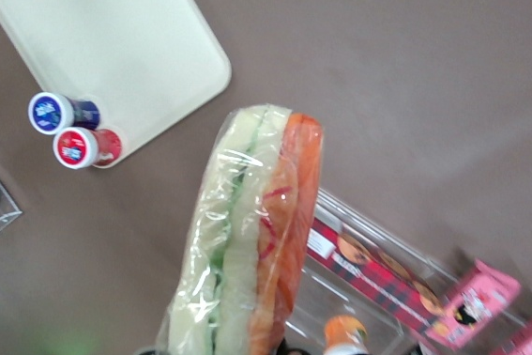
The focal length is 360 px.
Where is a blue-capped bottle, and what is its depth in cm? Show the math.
Position in the image: (53, 112)
Opposite edges: (28, 113), (99, 113)
Size in the image = 99 - 28 = 71 px
Real size ≈ 9.4 cm
Depth = focal length · real size / size in the image = 360 · 9.4 / 71 = 47.7 cm
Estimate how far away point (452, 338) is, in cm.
45.7
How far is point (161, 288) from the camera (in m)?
0.59
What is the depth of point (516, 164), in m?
0.47
